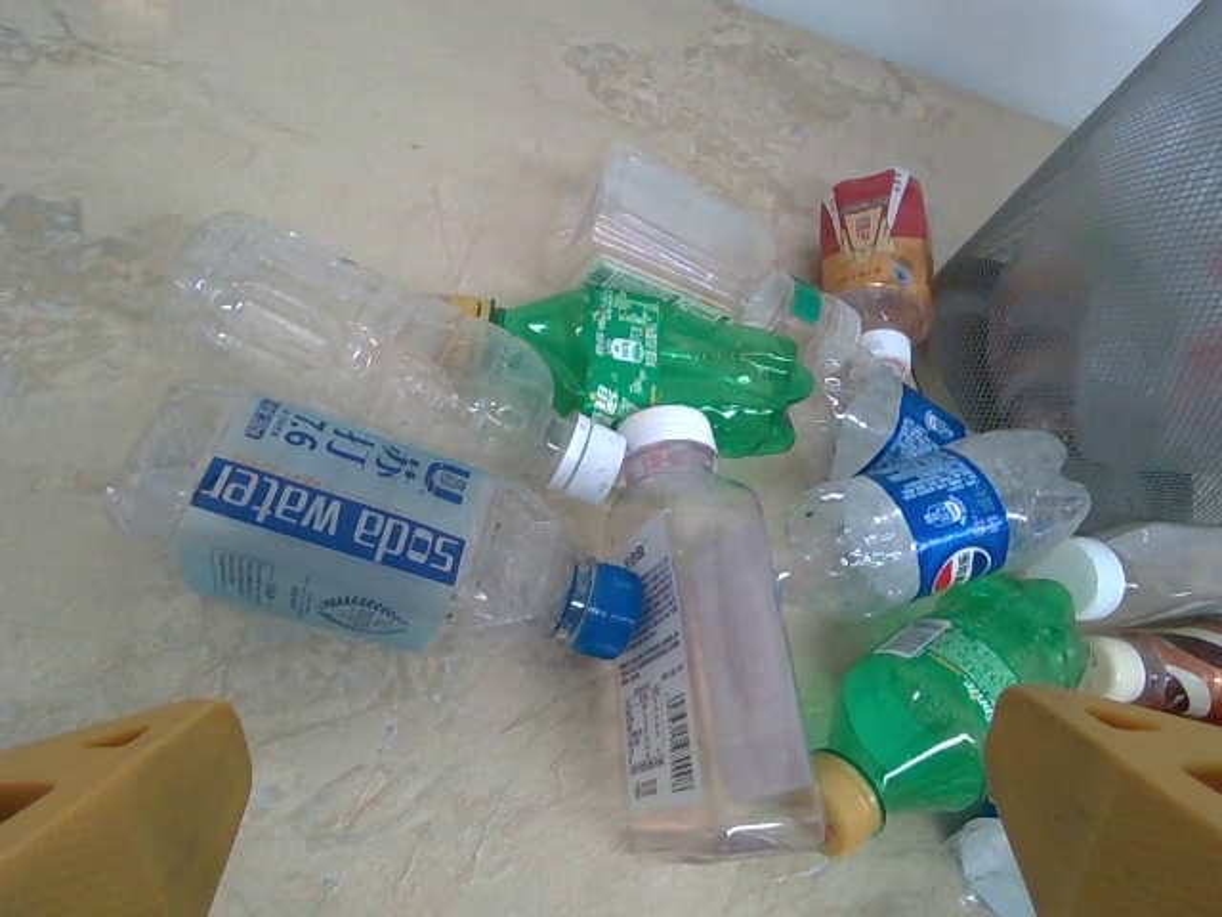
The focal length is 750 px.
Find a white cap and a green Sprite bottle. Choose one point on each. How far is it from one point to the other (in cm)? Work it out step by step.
White cap: pixel (587, 469), depth: about 27.1 cm
Green Sprite bottle: pixel (621, 352), depth: about 31.2 cm
Gap in the image plane: about 5.0 cm
Depth gap = 31.2 - 27.1 = 4.1 cm
Straight-line distance = sqrt(gap in the image plane^2 + depth gap^2) = sqrt(5.0^2 + 4.1^2) = 6.5 cm
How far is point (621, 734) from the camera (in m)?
0.272
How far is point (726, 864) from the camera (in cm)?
26.4
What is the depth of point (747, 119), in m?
0.518
